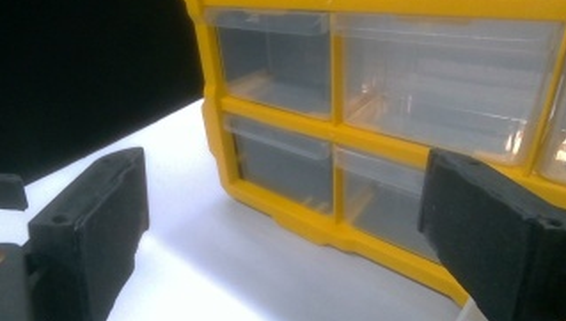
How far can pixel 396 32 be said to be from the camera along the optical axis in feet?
0.725

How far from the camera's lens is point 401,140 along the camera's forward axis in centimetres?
26.4

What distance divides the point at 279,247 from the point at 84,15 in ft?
1.284

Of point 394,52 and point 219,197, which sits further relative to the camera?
point 219,197

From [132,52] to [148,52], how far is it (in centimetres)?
2.6

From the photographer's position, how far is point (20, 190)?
0.243 meters

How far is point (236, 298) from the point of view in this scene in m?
0.309

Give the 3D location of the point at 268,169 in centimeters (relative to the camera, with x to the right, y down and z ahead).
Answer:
(-1.4, 0.8, 37.0)

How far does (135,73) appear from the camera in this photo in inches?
21.80

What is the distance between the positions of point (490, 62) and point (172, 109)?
50.7 centimetres

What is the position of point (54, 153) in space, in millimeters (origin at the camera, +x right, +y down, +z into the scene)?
(-312, -9, 497)

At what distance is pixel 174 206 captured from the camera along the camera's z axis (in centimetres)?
41.3

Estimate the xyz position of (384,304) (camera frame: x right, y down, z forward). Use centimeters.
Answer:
(7.4, 10.7, 29.9)

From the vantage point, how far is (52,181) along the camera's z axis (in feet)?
1.537

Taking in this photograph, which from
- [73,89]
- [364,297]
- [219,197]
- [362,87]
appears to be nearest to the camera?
[362,87]

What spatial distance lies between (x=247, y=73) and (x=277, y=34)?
0.168 feet

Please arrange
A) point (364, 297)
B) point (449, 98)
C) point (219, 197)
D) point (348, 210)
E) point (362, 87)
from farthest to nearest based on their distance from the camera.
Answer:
point (219, 197)
point (348, 210)
point (364, 297)
point (362, 87)
point (449, 98)

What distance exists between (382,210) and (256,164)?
0.129 m

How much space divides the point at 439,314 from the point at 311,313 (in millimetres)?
90

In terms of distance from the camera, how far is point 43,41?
0.447 m

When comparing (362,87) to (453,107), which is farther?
(362,87)

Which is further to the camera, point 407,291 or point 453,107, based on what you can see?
point 407,291

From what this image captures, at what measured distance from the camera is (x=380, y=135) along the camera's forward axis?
272 mm
